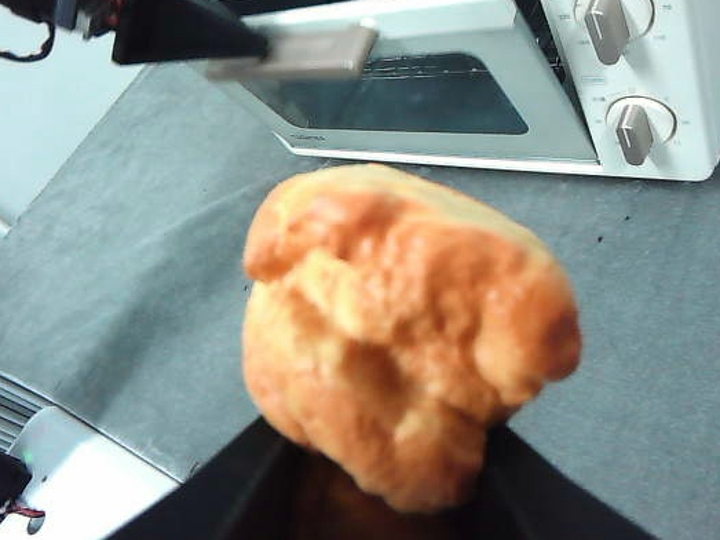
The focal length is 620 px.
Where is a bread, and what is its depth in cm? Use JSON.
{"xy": [402, 327], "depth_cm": 8.2}
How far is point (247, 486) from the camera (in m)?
0.083
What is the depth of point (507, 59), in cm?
34.6
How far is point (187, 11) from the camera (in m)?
0.374
